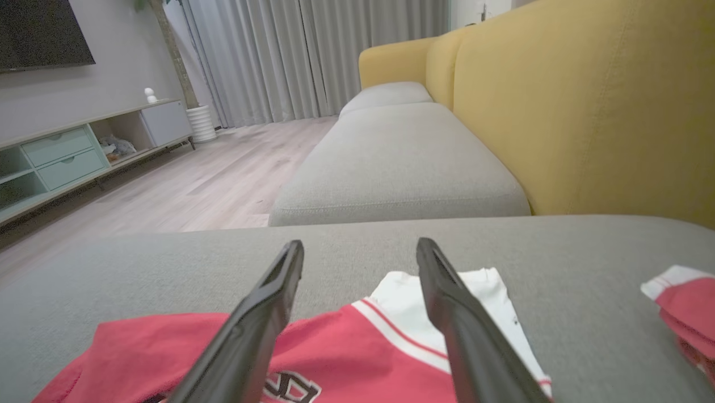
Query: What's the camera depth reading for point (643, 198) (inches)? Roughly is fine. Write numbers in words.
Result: seventeen inches
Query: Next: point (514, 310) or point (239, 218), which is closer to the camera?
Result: point (514, 310)
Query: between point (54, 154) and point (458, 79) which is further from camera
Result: point (54, 154)
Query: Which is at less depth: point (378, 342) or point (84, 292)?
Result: point (378, 342)
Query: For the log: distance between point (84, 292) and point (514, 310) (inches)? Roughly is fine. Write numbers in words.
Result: twenty inches
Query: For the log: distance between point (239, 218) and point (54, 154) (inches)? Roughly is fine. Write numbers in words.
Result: fifty-five inches
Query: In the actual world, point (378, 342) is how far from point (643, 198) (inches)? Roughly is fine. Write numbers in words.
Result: twenty inches
